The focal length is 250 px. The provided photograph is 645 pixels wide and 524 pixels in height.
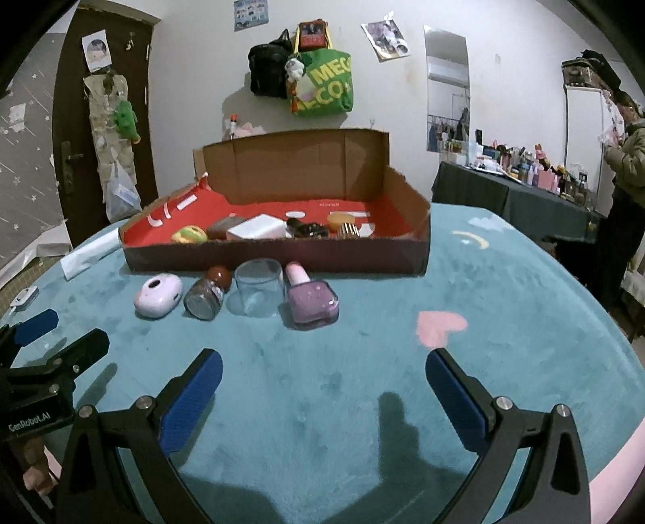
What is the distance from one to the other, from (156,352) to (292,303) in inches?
4.55

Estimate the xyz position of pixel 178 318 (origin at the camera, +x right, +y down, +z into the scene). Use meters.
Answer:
(-0.125, 0.034, 0.186)

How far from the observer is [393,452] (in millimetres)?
97

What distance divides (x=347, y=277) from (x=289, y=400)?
0.447 ft

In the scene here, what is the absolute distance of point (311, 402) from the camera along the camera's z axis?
0.415 ft

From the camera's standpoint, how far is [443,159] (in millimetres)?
1236

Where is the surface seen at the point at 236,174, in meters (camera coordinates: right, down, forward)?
(-0.169, -0.206, 0.431)

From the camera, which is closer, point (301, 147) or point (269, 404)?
point (269, 404)

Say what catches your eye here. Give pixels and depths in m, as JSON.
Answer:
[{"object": "cluttered dark table", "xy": [520, 189], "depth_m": 0.702}]

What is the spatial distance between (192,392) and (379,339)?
4.98 inches

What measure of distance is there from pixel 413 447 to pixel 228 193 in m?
0.50

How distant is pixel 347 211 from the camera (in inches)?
15.70

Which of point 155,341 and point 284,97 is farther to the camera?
point 284,97

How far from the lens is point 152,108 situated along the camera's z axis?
103.0cm

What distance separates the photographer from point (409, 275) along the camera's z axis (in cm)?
23.6

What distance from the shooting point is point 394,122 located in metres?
1.15

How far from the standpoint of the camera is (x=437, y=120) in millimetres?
1111
